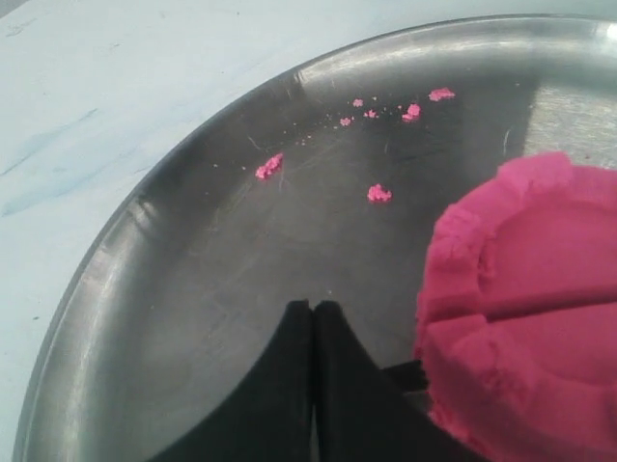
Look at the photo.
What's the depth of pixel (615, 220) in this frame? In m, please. 0.11
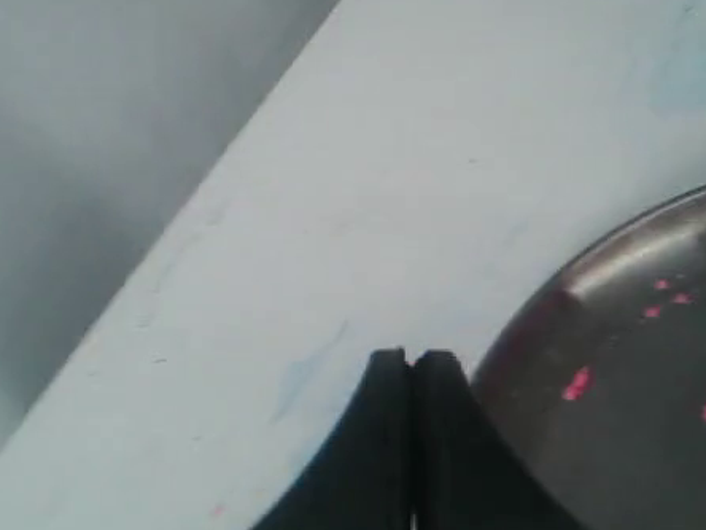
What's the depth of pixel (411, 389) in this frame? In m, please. 0.10
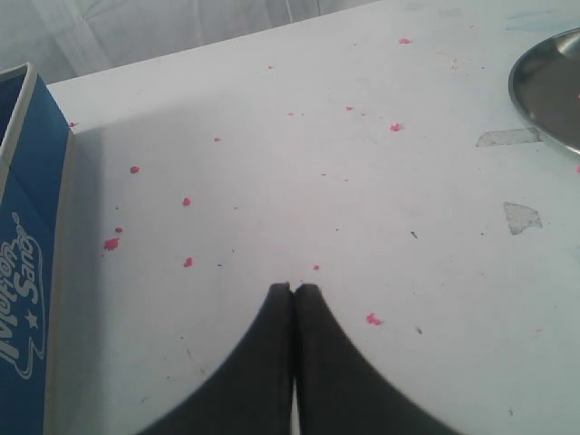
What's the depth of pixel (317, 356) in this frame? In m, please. 0.08
